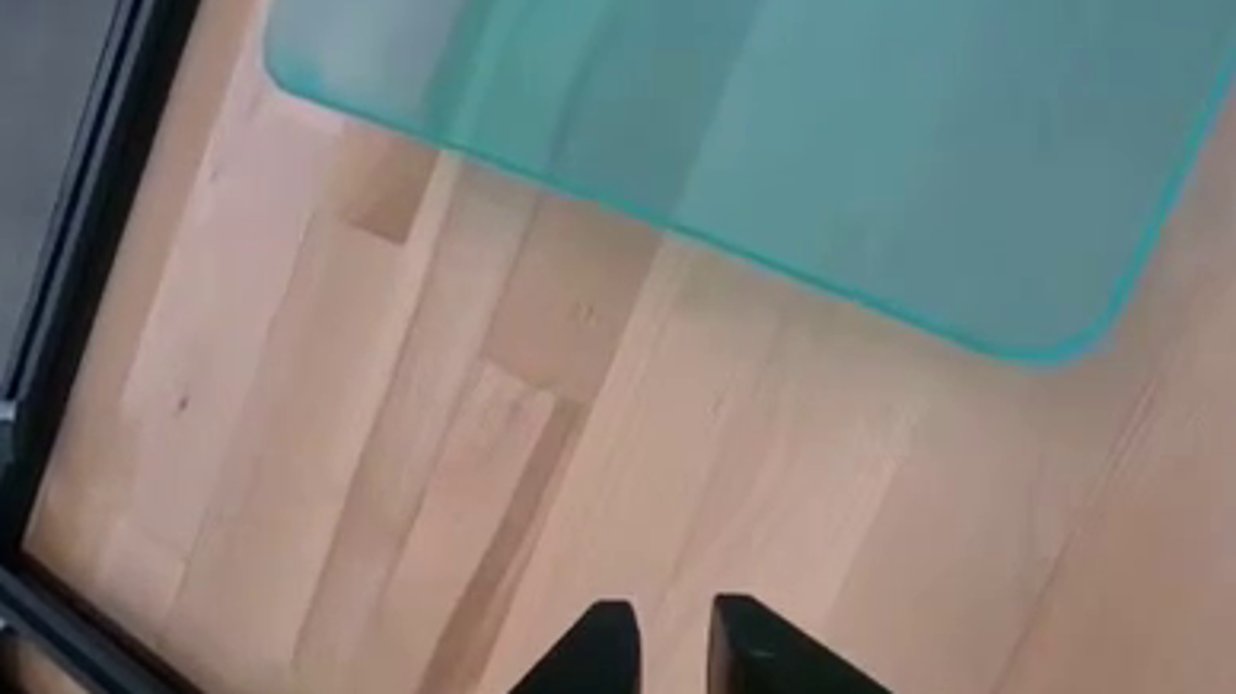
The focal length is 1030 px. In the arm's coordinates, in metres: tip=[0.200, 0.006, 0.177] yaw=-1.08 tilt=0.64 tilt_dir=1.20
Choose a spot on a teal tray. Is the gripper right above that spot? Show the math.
Teal tray: pixel (883, 87)
Going straight down, the gripper lands at: (904, 620)
Offset right in the picture: about 0.002 m
Offset up in the picture: about 0.150 m
Picture right, in the arm's axes = (cos(yaw), sin(yaw)) = (cos(-1.08), sin(-1.08)) = (0.471, -0.882)
Picture up, in the arm's axes = (-sin(yaw), cos(yaw)) = (0.882, 0.471)
Move = offset right * picture right + offset up * picture up = 0.002 * (0.471, -0.882) + 0.150 * (0.882, 0.471) = (0.133, 0.069) m
Target = tip + move = (0.200, 0.006) + (0.133, 0.069) = (0.333, 0.075) m
Length of the move = sqrt(0.133^2 + 0.069^2) = 0.150 m
Lined up (within 0.02 m)? 0.150 >= 0.02, so no
